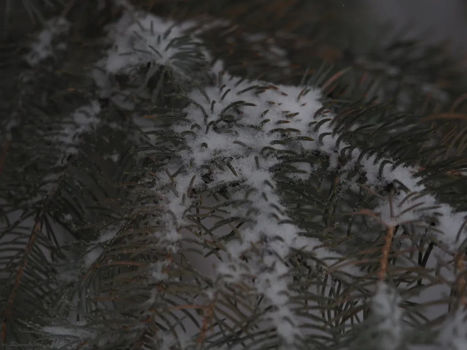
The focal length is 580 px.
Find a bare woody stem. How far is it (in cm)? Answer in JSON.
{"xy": [386, 253], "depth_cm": 33.2}
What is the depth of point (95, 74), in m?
0.463
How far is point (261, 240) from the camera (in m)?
0.327
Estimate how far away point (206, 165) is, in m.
0.363
